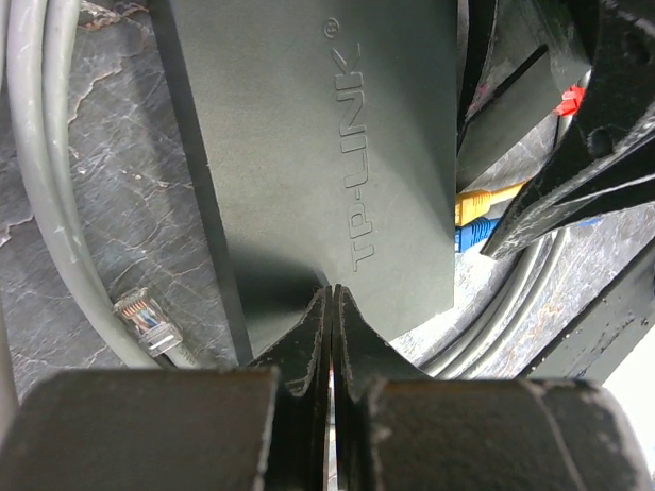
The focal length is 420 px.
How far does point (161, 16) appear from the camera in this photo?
0.110 metres

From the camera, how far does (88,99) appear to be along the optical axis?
118 mm

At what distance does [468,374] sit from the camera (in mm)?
268

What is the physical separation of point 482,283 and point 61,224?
217mm

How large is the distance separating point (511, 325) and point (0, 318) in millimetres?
276

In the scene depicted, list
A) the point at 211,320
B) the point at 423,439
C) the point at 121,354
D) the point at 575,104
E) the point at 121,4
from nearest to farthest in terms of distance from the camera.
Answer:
1. the point at 423,439
2. the point at 121,4
3. the point at 121,354
4. the point at 211,320
5. the point at 575,104

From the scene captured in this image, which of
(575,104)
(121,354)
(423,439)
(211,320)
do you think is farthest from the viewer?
(575,104)

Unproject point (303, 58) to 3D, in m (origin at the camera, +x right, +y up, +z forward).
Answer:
(-0.007, 0.055, 0.122)

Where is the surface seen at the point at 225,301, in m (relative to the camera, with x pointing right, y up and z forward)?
(-0.037, -0.021, 0.154)

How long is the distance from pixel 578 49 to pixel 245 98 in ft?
0.420

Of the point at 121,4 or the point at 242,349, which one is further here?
the point at 242,349

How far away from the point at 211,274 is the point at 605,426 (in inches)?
5.48

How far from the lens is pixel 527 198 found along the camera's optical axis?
14.8 centimetres

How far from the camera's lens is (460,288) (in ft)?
0.788

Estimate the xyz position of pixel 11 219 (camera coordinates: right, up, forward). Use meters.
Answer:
(-0.089, 0.007, 0.117)

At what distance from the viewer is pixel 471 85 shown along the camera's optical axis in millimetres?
159

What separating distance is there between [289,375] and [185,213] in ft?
0.281

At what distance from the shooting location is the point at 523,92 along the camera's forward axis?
0.529 feet

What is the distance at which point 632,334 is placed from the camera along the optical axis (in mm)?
406

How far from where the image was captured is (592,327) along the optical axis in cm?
36.1

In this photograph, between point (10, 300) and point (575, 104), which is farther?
point (575, 104)

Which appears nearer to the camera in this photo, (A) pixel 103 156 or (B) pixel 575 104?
(A) pixel 103 156

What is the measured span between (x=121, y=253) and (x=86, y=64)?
5.6 centimetres
